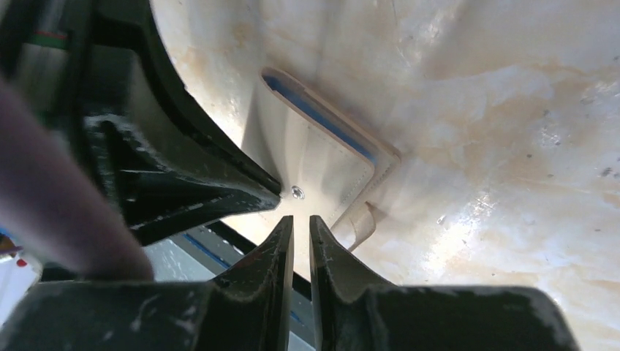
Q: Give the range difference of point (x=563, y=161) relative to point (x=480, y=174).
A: -2 cm
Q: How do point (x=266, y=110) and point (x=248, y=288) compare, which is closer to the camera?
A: point (x=248, y=288)
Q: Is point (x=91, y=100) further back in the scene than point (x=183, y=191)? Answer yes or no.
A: no
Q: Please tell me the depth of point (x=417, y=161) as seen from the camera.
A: 14 cm
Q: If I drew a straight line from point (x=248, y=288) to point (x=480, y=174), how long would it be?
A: 11 cm
